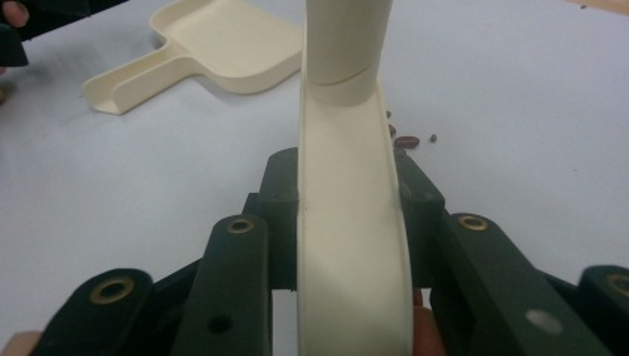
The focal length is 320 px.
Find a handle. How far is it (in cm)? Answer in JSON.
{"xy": [123, 86], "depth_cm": 24.3}
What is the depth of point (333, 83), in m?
0.099
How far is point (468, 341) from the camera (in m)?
0.061
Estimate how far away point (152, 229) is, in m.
0.187
